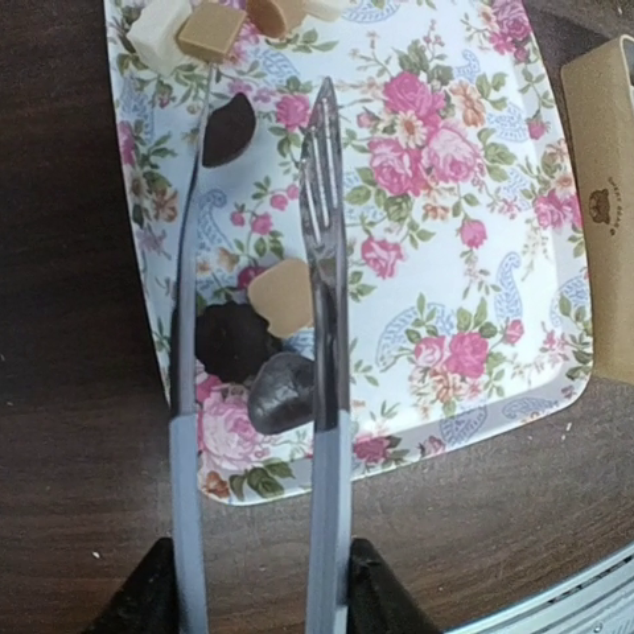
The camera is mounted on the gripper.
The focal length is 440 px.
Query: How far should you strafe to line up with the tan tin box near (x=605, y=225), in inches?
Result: 7 right
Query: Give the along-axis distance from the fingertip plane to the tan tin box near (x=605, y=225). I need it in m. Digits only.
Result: 0.13
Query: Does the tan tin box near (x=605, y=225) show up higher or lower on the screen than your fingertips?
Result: higher
